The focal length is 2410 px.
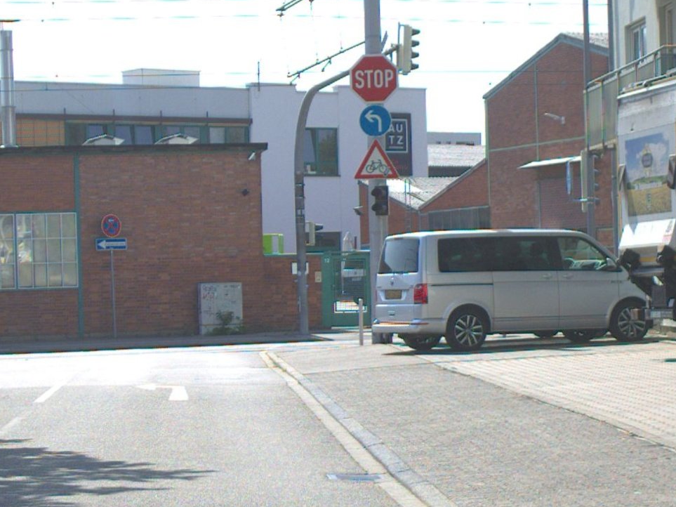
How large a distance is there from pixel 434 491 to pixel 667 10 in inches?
1078

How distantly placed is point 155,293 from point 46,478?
46.1 m

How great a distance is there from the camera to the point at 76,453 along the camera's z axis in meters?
20.1

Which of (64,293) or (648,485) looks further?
(64,293)

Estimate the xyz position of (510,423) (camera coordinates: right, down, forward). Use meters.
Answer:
(1.58, 1.54, 22.12)

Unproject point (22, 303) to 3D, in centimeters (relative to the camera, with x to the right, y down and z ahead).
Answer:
(-828, 130, 6282)

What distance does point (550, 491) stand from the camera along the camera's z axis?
15706mm

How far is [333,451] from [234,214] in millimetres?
44064

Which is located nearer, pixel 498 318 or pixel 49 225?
pixel 498 318

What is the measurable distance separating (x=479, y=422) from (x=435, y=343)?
17.5 metres

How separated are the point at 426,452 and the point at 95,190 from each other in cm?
4465

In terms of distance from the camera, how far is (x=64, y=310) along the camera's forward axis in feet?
207

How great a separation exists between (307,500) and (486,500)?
126 centimetres

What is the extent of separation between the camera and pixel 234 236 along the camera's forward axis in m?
64.3

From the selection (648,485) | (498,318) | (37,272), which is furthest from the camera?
(37,272)

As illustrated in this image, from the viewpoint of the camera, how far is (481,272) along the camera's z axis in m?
38.8

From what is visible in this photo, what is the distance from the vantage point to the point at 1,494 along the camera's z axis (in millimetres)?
16423

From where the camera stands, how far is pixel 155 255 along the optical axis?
63775mm

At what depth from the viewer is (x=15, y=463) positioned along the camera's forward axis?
19.2 meters

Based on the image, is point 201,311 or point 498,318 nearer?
point 498,318

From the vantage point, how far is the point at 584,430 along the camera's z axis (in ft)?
67.0

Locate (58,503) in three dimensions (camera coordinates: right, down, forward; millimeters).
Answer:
(-1845, 1640, 15804)

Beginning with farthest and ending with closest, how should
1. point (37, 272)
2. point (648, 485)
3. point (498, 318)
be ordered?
point (37, 272) > point (498, 318) > point (648, 485)
